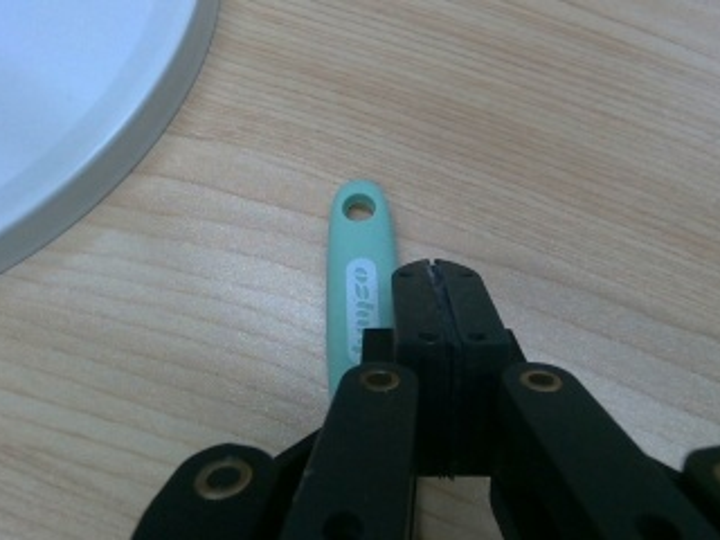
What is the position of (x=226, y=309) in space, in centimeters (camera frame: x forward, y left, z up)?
(12.1, 3.2, -1.0)

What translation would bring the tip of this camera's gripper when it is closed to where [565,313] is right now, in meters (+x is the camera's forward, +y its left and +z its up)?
(0.002, -0.033, -0.004)

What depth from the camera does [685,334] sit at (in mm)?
110

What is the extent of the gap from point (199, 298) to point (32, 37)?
0.091 m

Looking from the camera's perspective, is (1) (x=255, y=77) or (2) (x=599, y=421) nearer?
(2) (x=599, y=421)

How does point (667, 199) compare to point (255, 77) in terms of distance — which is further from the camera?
point (255, 77)

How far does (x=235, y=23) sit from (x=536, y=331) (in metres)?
0.127

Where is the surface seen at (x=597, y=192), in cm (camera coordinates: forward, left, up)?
(12.4, -6.2, 2.0)

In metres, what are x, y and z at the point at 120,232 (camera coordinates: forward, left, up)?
(0.131, 0.062, 0.010)

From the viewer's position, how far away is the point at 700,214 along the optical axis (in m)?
0.120

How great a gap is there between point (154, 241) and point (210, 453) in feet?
0.268

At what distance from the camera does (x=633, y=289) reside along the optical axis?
115mm

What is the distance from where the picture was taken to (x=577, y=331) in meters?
0.112

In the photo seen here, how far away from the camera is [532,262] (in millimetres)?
119

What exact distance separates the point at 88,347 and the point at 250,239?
0.046 m

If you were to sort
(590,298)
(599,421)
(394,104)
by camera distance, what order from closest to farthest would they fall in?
(599,421) < (590,298) < (394,104)

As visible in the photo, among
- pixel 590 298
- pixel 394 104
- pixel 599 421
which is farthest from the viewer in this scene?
pixel 394 104

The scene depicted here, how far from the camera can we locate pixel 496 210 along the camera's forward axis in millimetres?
124

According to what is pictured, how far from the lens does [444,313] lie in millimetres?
82

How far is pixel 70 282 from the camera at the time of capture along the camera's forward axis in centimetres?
12.7

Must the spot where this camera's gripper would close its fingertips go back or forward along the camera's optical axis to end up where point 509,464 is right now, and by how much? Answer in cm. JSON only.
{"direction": "back", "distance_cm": 4.4}

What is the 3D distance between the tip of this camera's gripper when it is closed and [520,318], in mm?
23

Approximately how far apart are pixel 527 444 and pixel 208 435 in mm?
76

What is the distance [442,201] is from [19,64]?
122 millimetres

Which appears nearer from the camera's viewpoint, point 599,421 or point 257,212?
point 599,421

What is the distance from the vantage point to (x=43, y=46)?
5.53 inches

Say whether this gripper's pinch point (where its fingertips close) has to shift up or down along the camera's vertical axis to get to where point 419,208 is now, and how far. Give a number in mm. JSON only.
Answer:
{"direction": "up", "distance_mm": 22}
